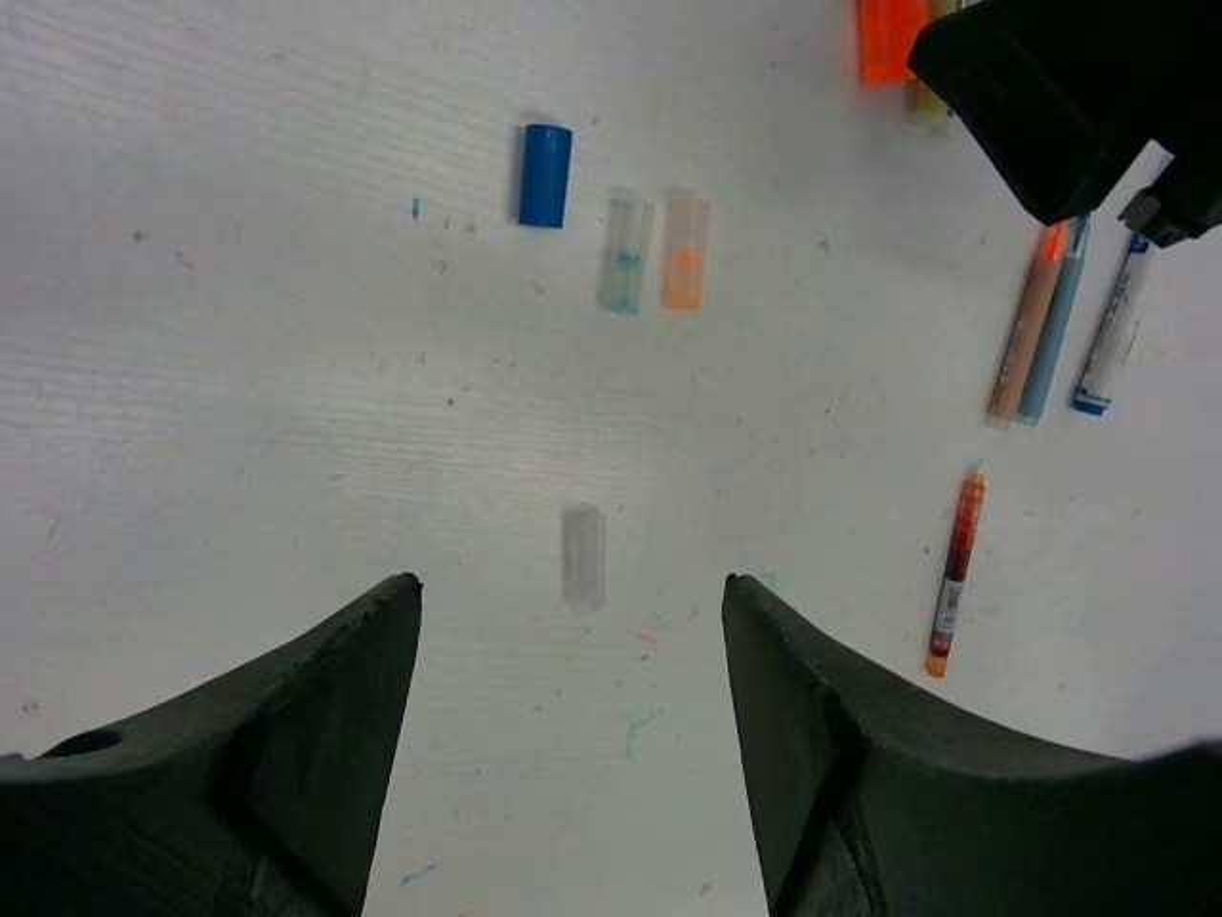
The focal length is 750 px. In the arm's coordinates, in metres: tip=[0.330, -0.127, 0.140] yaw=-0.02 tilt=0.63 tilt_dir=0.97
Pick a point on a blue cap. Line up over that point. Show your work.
Blue cap: at (548, 144)
Going straight down, the gripper lands at: (458, 424)
Offset right in the picture ≈ 0.031 m
Offset up in the picture ≈ 0.092 m
Picture right, in the arm's axes = (cos(yaw), sin(yaw)) = (cos(-0.02), sin(-0.02)) = (1.000, -0.020)
Picture up, in the arm's axes = (-sin(yaw), cos(yaw)) = (0.020, 1.000)
Move = offset right × picture right + offset up × picture up = 0.031 × (1.000, -0.020) + 0.092 × (0.020, 1.000) = (0.033, 0.091) m
Target = tip + move = (0.330, -0.127) + (0.033, 0.091) = (0.363, -0.036) m
Length of the move = √(0.033² + 0.091²) = 0.097 m
Lined up before moving (within 0.02 m)? 0.097 ≥ 0.02, so no
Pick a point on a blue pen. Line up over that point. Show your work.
Blue pen: at (1037, 386)
Going straight down, the gripper lands at: (458, 424)
Offset right in the picture ≈ 0.278 m
Offset up in the picture ≈ -0.006 m (measured in the arm's xy plane; from this camera angle, the point appears above the landing spot)
Picture right, in the arm's axes = (cos(yaw), sin(yaw)) = (cos(-0.02), sin(-0.02)) = (1.000, -0.020)
Picture up, in the arm's axes = (-sin(yaw), cos(yaw)) = (0.020, 1.000)
Move = offset right × picture right + offset up × picture up = 0.278 × (1.000, -0.020) + (-0.006) × (0.020, 1.000) = (0.278, -0.012) m
Target = tip + move = (0.330, -0.127) + (0.278, -0.012) = (0.608, -0.139) m
Length of the move = √(0.278² + (-0.012)²) = 0.278 m
Lined up before moving (within 0.02 m)? 0.278 ≥ 0.02, so no
